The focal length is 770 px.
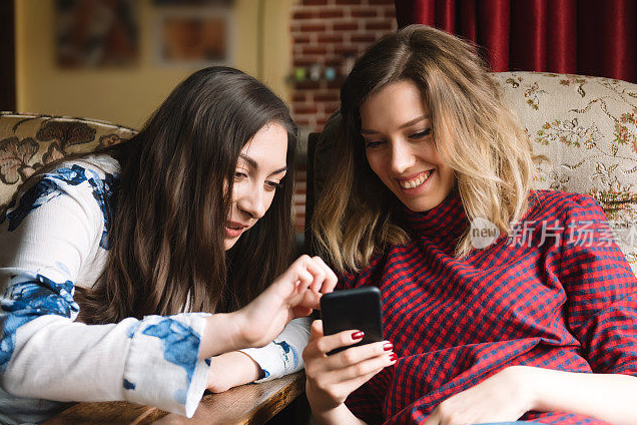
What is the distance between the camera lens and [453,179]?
1401 millimetres

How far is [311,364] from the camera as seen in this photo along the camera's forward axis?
1193 millimetres

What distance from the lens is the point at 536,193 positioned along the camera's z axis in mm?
1436

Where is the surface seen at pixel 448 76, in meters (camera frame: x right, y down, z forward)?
(0.23, -0.24, 1.38)

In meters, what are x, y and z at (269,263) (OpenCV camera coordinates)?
(-0.10, 0.10, 1.53)

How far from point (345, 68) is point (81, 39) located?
2010mm

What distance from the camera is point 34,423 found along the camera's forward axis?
124 cm

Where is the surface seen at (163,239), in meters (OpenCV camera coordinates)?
(-0.27, 0.05, 1.32)

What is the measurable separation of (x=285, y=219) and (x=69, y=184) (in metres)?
0.49

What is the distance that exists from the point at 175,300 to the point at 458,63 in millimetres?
661

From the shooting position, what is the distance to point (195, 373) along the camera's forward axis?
3.26 ft

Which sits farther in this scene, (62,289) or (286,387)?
(286,387)

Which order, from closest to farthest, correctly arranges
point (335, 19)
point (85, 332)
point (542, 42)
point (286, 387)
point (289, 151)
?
1. point (85, 332)
2. point (286, 387)
3. point (289, 151)
4. point (542, 42)
5. point (335, 19)

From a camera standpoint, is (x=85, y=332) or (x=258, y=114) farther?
(x=258, y=114)

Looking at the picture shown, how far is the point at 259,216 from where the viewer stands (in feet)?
4.46

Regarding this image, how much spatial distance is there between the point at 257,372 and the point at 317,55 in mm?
4862

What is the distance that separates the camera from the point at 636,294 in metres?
1.28

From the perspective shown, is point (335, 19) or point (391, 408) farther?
point (335, 19)

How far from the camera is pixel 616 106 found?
62.8 inches

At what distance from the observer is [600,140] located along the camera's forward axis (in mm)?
1564

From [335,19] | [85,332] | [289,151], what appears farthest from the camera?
[335,19]

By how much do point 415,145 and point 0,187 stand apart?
0.92m

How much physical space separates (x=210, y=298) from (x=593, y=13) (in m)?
1.30
